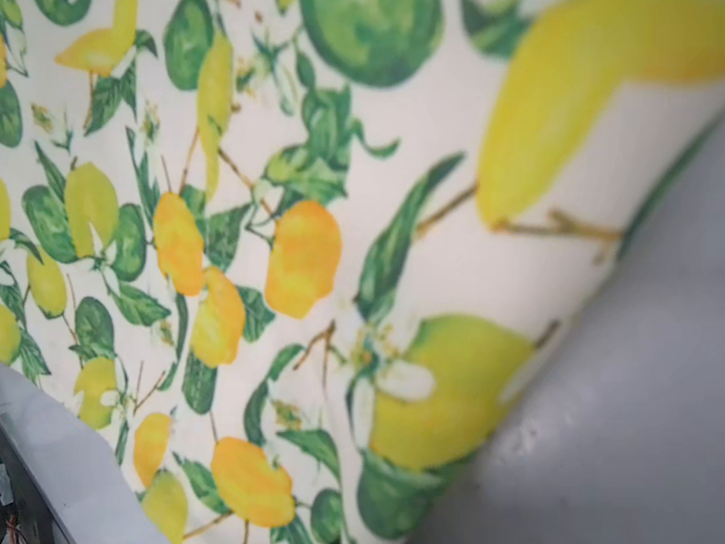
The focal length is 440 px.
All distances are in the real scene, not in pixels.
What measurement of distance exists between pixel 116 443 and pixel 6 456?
331mm

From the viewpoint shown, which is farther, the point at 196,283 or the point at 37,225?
the point at 37,225

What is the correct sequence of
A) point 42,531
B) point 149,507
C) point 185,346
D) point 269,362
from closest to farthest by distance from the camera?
point 269,362 → point 185,346 → point 149,507 → point 42,531

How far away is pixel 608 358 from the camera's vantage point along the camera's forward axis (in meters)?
0.059

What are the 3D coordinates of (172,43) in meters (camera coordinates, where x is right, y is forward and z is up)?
(-0.042, 0.101, 0.047)

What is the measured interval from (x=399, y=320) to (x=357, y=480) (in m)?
0.031

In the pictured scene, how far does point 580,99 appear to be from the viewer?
50 mm

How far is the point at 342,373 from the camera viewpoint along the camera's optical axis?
7.9 cm

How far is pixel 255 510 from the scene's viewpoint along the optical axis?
0.347ft

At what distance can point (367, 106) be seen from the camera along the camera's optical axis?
67mm

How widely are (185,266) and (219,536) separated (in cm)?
7.1

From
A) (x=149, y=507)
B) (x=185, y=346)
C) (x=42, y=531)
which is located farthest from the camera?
(x=42, y=531)

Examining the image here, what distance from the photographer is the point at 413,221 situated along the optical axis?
65mm

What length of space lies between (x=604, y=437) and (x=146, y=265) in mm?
117

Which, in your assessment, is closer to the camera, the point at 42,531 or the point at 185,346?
the point at 185,346

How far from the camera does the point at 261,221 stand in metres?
0.089

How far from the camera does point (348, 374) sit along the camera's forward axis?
7.8 centimetres

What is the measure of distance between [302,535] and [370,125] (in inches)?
3.32

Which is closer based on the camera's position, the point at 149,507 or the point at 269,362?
the point at 269,362

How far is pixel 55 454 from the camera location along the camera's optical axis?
0.901ft

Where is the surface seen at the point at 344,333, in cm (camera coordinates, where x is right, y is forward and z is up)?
(-0.3, 7.8, -1.1)

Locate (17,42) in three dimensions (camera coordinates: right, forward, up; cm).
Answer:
(-11.1, 14.5, 6.8)

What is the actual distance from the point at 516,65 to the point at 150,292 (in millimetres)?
111
